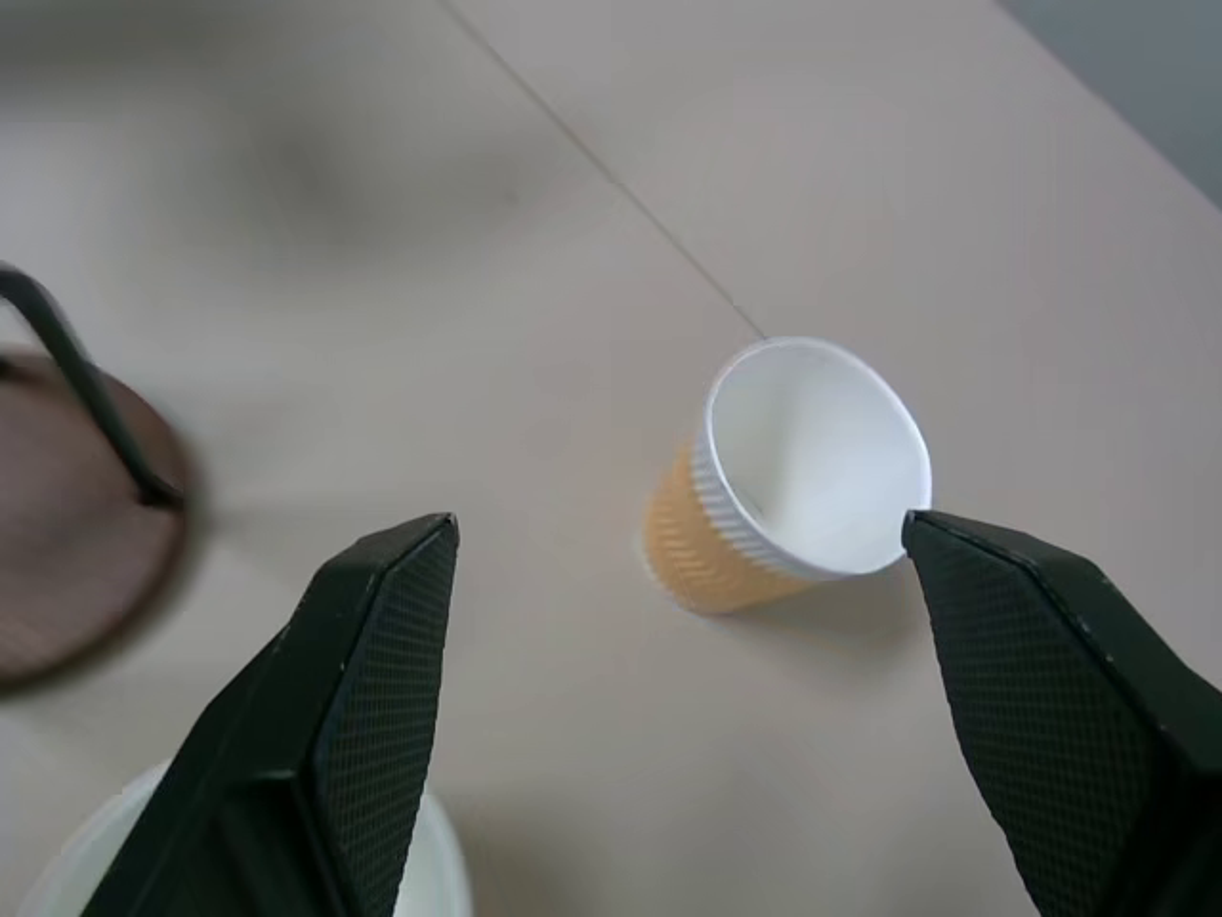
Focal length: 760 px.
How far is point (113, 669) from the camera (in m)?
0.219
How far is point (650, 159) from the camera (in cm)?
39.0
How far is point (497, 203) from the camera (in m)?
0.345
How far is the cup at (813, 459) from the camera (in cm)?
25.5
